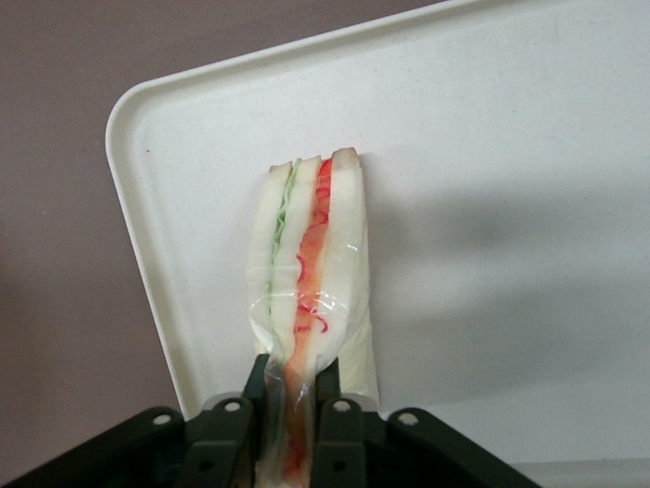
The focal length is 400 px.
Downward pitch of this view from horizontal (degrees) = 75
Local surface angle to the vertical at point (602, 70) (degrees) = 90
